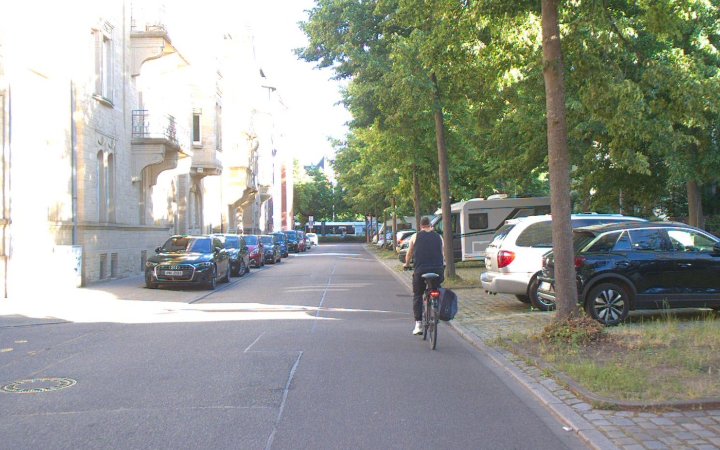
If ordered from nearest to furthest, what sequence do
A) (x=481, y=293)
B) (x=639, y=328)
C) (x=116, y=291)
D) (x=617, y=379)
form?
(x=617, y=379), (x=639, y=328), (x=481, y=293), (x=116, y=291)

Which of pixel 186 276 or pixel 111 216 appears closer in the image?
pixel 186 276

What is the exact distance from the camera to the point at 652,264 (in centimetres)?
1233

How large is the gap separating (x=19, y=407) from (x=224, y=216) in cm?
4122

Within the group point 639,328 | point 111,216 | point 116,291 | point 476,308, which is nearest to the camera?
point 639,328

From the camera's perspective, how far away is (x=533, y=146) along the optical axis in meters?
26.5

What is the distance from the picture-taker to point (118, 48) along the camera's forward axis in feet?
84.8

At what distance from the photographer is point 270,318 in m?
13.6

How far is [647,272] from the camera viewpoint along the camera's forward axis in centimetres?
1227

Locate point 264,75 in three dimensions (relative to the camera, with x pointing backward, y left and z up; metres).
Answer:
(-67.94, 8.24, 12.36)

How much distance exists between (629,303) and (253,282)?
14.7 m

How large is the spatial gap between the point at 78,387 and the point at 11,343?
435 centimetres

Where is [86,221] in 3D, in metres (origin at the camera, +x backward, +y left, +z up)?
(-22.11, 7.69, 0.09)

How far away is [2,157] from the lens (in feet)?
57.8

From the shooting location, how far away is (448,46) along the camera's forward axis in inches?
497

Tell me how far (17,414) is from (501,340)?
6.35 meters

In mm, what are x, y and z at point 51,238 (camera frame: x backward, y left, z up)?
(-20392, 8005, -333)

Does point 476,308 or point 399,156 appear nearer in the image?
point 476,308

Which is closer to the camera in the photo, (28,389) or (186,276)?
(28,389)

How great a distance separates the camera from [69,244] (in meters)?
21.7

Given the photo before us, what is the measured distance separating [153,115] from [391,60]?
13.2 metres

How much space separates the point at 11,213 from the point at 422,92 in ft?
33.6

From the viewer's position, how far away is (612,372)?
777cm
